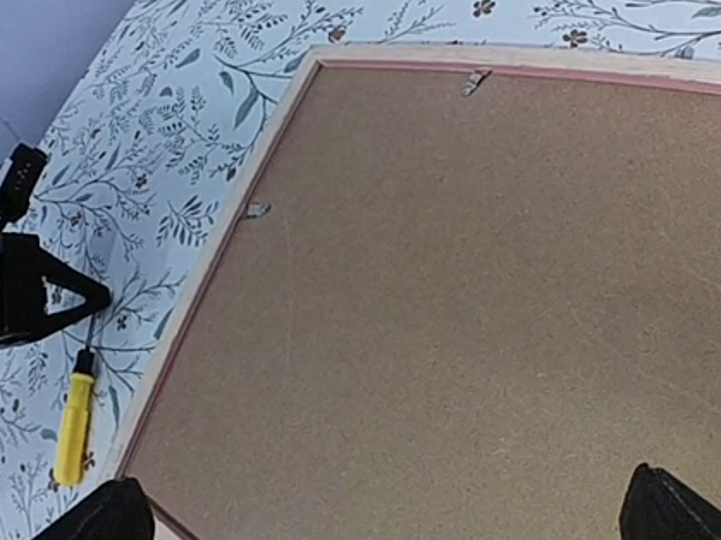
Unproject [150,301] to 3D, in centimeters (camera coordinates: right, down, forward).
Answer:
(-14.8, 2.4, 39.8)

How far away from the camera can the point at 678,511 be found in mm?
76

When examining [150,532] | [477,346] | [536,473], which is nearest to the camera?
[150,532]

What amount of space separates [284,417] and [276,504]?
0.04m

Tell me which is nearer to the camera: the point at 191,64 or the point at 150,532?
the point at 150,532

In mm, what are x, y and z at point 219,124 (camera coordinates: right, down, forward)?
(-111, -112, 441)

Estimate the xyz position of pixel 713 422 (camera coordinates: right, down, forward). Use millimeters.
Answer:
(135, 62, 194)

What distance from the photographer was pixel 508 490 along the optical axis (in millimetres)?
225

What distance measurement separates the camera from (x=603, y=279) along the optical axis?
0.784 feet

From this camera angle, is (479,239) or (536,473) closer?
(536,473)

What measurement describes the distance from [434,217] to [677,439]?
15.8cm

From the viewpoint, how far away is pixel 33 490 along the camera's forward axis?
38.8 cm

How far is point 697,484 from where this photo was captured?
18.8 cm

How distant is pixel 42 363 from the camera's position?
0.44 m

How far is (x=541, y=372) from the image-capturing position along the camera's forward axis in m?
0.24

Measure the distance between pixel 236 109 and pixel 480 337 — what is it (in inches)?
11.05

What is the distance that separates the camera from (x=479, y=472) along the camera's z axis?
0.23m

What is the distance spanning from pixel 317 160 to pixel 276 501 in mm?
197

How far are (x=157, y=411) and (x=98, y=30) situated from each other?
586 mm

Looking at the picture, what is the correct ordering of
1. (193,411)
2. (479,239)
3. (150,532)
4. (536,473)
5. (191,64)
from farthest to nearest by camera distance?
(191,64) > (193,411) > (479,239) > (536,473) > (150,532)

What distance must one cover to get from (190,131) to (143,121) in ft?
0.27

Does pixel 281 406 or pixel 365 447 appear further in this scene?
pixel 281 406

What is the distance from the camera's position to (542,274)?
254mm
